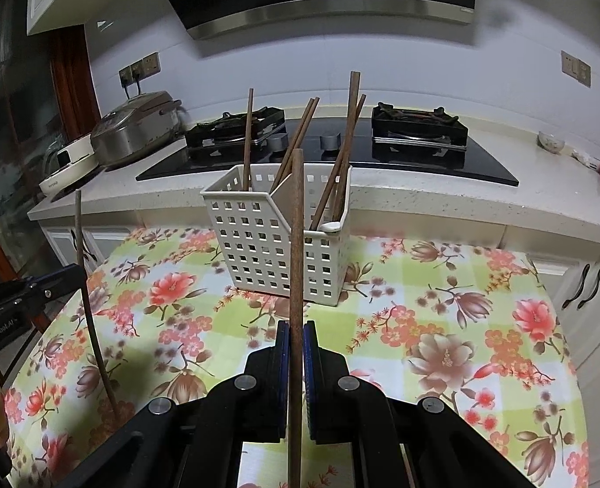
(1) depth from camera for the spot at x=313, y=458
a) 30.4 cm
b) 17.6 cm
Solution: b) 17.6 cm
(2) If I'm looking through this camera, how far away is the spot at x=126, y=214?
a) 55.6 cm
b) 113.4 cm
c) 27.3 cm
Solution: a) 55.6 cm
(3) Which is the more faraway one, the spot at x=481, y=289 or the spot at x=168, y=234?
a) the spot at x=168, y=234
b) the spot at x=481, y=289
Solution: a) the spot at x=168, y=234
(4) If you measured from the camera, would the spot at x=466, y=296 or the spot at x=218, y=401 be closer?
a) the spot at x=218, y=401
b) the spot at x=466, y=296
Solution: a) the spot at x=218, y=401
(5) the depth at the spot at x=444, y=379?
a) 22.0 cm
b) 48.2 cm
Solution: a) 22.0 cm
(6) How far does the spot at x=466, y=296 sit from the spot at x=168, y=234?
a) 95.2 cm
b) 54.0 cm
Solution: b) 54.0 cm
